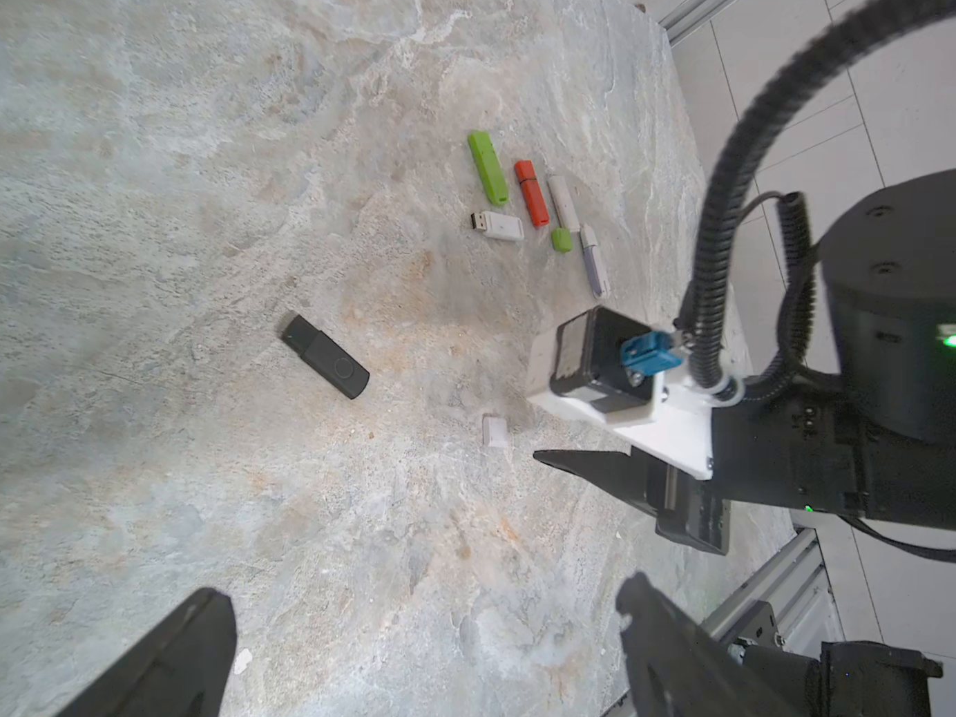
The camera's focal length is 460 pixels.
From the camera's perspective, if the gripper moves sideways to knock the loose green cap at 561,238 aside, is the gripper side closest to the loose green cap at 561,238 its right or left? Format: JSON

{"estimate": "right"}

In a depth visualization where nearer surfaces are drawn brighter, which would appear brighter, the loose green cap at 561,238 or the closed black drive at 326,356? Format: JSON

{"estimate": "the closed black drive"}

If the closed black drive at 326,356 is tapped gently on its right side as the camera sees it, so it shifts a bit, are the loose green cap at 561,238 and the closed black drive at 326,356 further apart or closer together afterwards? Format: JSON

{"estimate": "further apart"}

Suppose a grasp at the current spot misses the closed black drive at 326,356. Seen from the camera, which side of the empty grasp is the closed black drive at 326,356 on, left or right? Format: JSON

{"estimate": "left"}

Using a heat-style depth colormap where near is light and far is dark, would the loose green cap at 561,238 or the closed black drive at 326,356 be the lighter patch? Answer the closed black drive at 326,356 or the loose green cap at 561,238. Format: JSON

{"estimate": "the closed black drive"}

